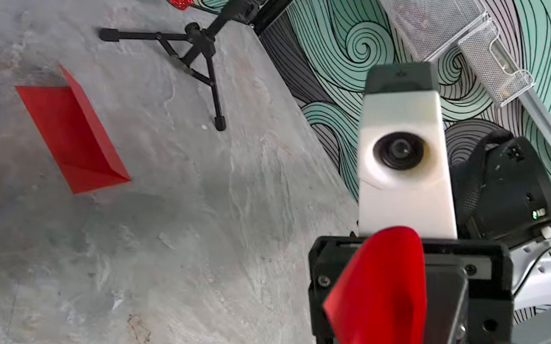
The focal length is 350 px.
[INFO] the spot at (x=186, y=1) z-depth (cm): 56.0
[INFO] the spot at (x=125, y=159) or the spot at (x=20, y=169) in front: spot at (x=20, y=169)
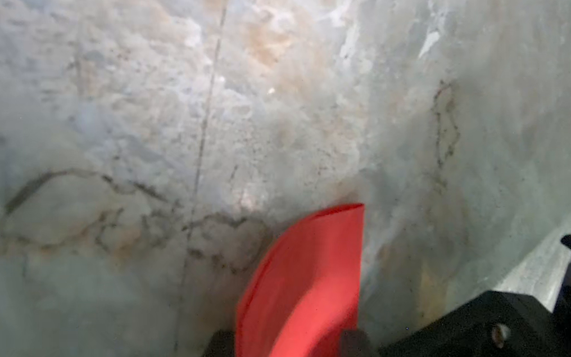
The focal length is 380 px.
[INFO] the spot at (x=286, y=81) z-depth (cm): 9.1
[INFO] the spot at (x=488, y=197) or the spot at (x=113, y=59) in front: spot at (x=113, y=59)
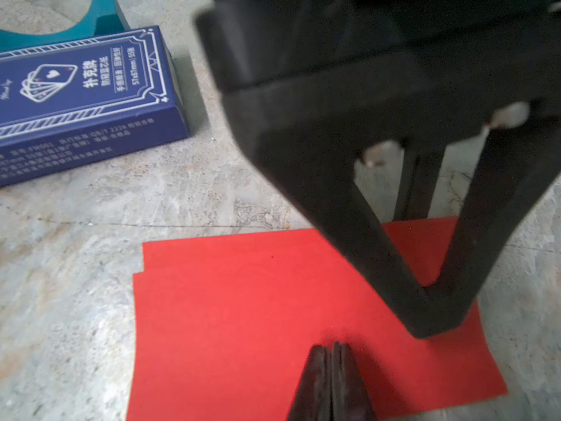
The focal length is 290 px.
[INFO] the spot at (x=427, y=382) z-depth (cm): 9.2
